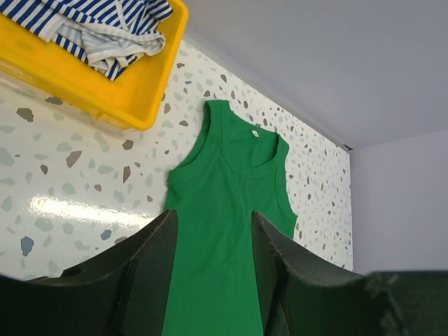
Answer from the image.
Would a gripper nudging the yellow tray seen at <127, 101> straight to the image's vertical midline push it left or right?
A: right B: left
A: right
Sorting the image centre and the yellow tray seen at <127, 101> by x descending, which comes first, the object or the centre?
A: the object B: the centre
B: the centre
